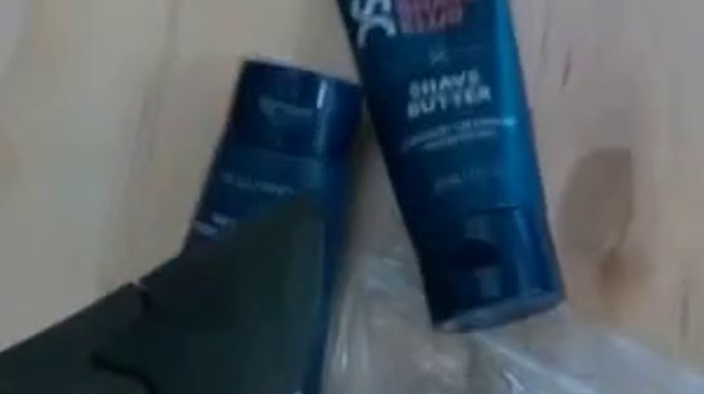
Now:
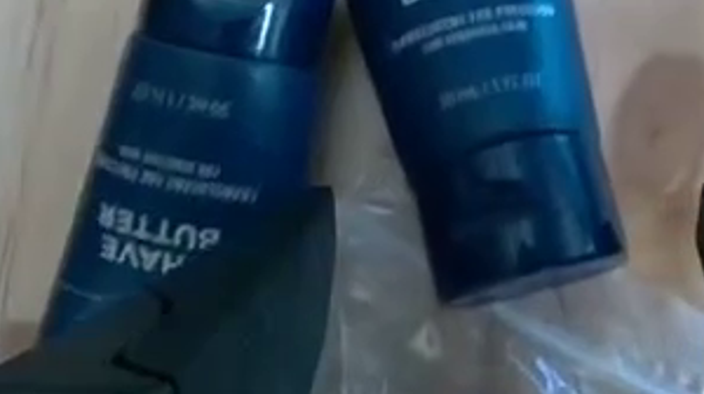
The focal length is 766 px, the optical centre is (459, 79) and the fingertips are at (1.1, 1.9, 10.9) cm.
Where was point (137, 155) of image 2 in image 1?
[225, 222]
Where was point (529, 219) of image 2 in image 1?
[496, 270]
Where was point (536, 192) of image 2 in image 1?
[501, 251]
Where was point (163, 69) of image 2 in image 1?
[242, 162]
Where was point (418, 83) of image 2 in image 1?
[420, 173]
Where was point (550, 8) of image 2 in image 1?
[512, 120]
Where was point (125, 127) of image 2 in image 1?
[216, 203]
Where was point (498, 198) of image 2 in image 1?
[474, 255]
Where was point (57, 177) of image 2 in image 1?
[158, 238]
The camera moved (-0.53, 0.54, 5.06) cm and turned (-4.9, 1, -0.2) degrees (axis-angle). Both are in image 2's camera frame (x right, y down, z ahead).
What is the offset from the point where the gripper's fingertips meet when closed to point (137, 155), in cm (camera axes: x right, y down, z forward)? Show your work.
Match in image 1: (225, 222)
Lens distortion: small
With the camera's turn undone = (225, 222) rotated by (4.9, -1, 0.2) degrees = (213, 155)
Parallax in x = 213 - 137 = 76 px
Pixels from centre = 213 - 459 = -246 px
Depth = (focal length * move right - pixels from centre * move ahead) / parallax = (766 * (-0.53) - (-246) * 5.06) / 76 = (-405.98 - (-1244.76)) / 76 = 838.78 / 76 = 11.0 cm
Right of the camera = (x - centre x) * depth / focal length = (137 - 459) * 11.0 / 766 = -4.6 cm
Down from the camera = (y - centre y) * depth / focal length = (155 - 79) * 11.0 / 766 = 1.1 cm
Offset = (right, down, depth) - fingertips = (-4.6, 1.1, 11.0) - (1.1, 1.9, 10.9) = (-5.7, -0.8, 0.1) cm
Is that point where the fingertips would close? no
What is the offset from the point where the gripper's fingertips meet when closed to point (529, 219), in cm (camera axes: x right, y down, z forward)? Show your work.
Match in image 1: (496, 270)
Lens distortion: small
With the camera's turn undone = (496, 270) rotated by (4.9, -1, 0.2) degrees = (482, 202)
Parallax in x = 482 - 529 = -47 px
Pixels from centre = 482 - 459 = 23 px
Depth = (focal length * move right - pixels from centre * move ahead) / parallax = (766 * (-0.53) - 23 * 5.06) / (-47) = (-405.98 - 116.38) / (-47) = -522.36 / (-47) = 11.1 cm
Right of the camera = (x - centre x) * depth / focal length = (529 - 459) * 11.1 / 766 = 1.0 cm
Down from the camera = (y - centre y) * depth / focal length = (219 - 79) * 11.1 / 766 = 2.0 cm
Offset = (right, down, depth) - fingertips = (1.0, 2.0, 11.1) - (1.1, 1.9, 10.9) = (-0.1, 0.1, 0.2) cm
Is that point where the fingertips would close? yes
